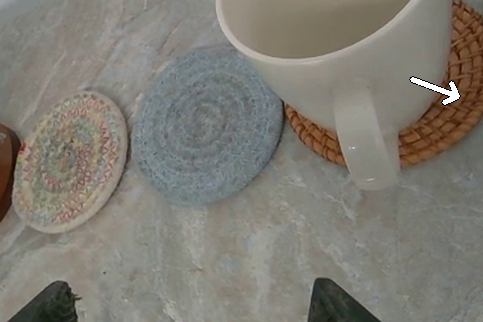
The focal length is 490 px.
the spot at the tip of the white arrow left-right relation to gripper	right
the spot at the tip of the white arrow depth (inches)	9.1
